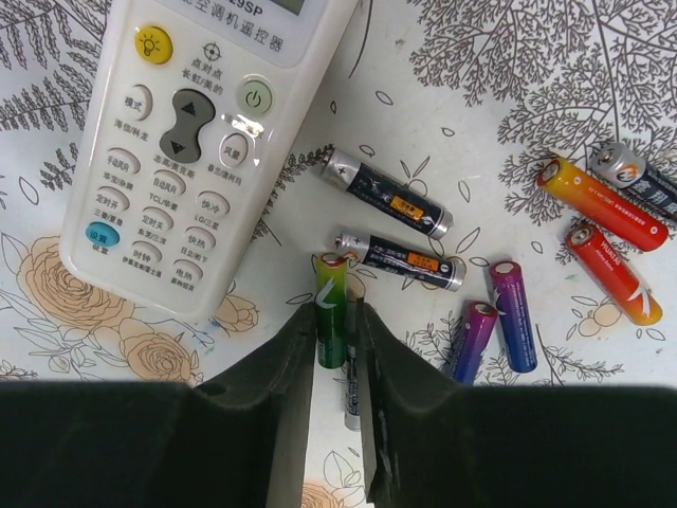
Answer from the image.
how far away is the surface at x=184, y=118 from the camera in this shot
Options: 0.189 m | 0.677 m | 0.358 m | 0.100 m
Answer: 0.100 m
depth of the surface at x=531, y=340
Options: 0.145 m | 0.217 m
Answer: 0.145 m
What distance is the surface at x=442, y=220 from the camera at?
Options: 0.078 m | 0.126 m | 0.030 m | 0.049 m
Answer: 0.126 m
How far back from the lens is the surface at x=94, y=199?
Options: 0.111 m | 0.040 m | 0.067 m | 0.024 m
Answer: 0.111 m
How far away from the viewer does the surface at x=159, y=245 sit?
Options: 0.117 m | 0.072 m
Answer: 0.117 m
